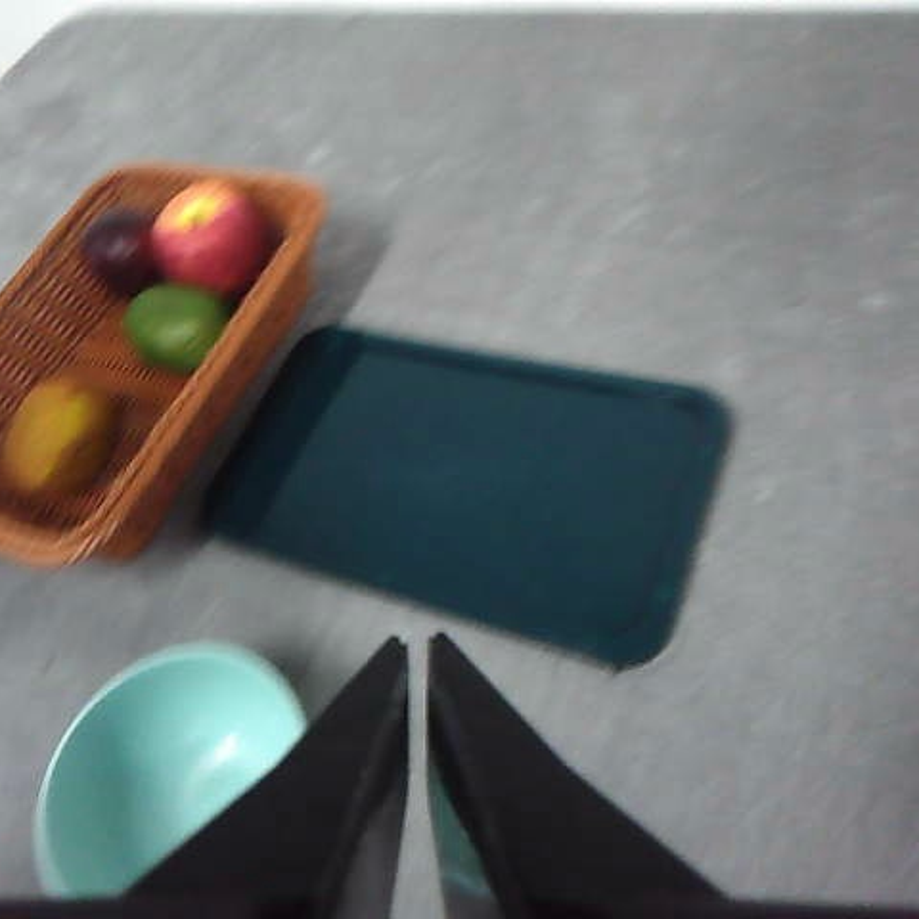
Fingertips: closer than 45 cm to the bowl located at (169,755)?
Yes.
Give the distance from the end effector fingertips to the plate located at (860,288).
44.8 cm.
